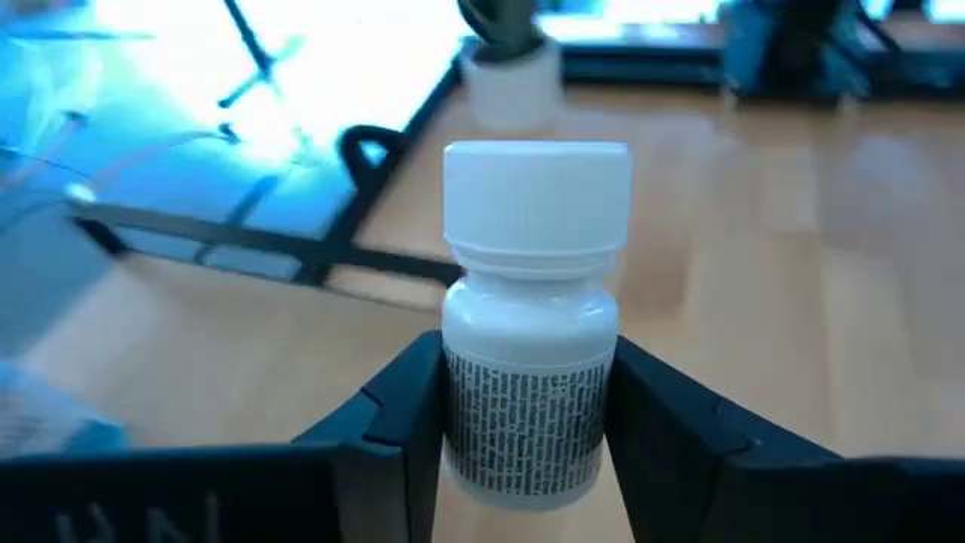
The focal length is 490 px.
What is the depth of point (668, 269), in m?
0.388
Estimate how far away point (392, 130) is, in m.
0.498
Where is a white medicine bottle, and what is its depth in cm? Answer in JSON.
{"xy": [531, 355], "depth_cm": 9.1}
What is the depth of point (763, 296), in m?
0.361
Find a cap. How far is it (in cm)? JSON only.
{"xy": [536, 187], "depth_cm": 8.5}
